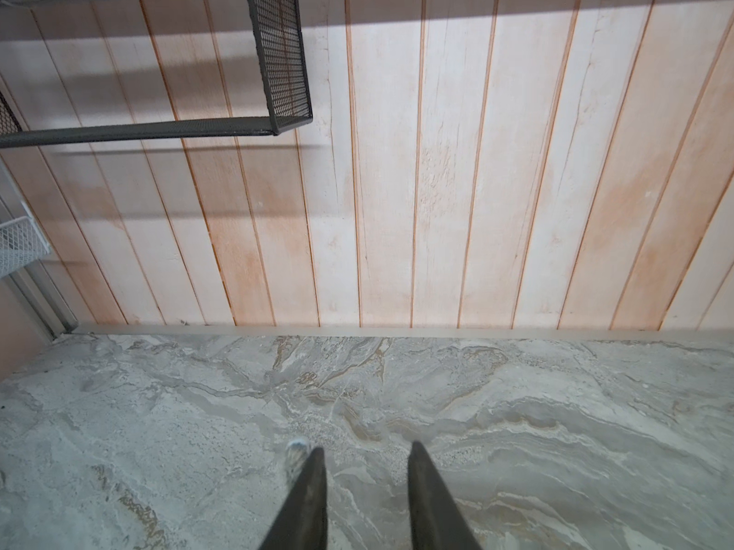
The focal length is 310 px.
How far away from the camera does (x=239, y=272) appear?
439mm

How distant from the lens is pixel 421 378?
352 millimetres

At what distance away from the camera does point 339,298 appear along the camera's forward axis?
44.3 cm

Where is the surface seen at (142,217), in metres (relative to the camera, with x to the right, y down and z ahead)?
(-0.300, -0.072, 0.414)

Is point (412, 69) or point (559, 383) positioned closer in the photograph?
point (412, 69)

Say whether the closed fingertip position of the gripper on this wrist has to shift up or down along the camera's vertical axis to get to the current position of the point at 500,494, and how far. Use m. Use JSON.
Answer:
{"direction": "down", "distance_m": 0.117}

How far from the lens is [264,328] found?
1.465ft

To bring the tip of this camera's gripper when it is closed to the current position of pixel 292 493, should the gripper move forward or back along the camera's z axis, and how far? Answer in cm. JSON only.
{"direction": "back", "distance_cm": 2.1}

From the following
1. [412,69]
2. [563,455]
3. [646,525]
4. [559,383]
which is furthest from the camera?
[559,383]

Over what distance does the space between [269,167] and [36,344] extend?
1.403 feet

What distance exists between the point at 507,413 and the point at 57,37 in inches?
23.30

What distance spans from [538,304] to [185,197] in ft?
1.578

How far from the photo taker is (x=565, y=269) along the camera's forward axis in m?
0.388

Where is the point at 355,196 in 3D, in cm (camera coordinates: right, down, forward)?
(-1.4, -8.8, 37.5)

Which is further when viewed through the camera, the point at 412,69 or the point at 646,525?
the point at 412,69

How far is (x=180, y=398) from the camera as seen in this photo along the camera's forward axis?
1.142 feet

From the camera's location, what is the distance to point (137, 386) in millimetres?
367

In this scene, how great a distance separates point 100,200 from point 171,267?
0.114m

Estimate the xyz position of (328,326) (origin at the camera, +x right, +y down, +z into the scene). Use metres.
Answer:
(-0.059, 0.073, 0.466)

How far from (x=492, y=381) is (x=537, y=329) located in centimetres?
11.8

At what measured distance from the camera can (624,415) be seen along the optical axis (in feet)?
0.991

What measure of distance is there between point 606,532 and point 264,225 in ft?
1.423

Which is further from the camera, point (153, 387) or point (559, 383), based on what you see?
point (153, 387)

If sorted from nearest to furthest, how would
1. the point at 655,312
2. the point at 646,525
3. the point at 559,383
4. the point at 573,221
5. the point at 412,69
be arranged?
the point at 646,525 → the point at 412,69 → the point at 559,383 → the point at 573,221 → the point at 655,312

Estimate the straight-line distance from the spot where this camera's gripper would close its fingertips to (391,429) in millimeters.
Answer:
230

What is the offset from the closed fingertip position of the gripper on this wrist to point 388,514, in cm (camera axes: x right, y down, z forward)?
(1.7, 12.8, 15.0)

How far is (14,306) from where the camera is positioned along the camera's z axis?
437mm
